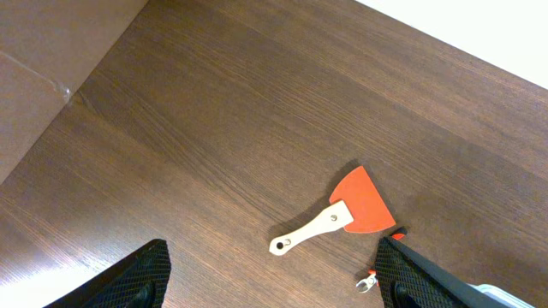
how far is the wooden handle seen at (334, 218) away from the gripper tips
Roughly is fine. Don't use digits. Thirty-four centimetres.
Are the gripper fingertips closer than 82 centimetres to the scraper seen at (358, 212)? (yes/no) Yes.
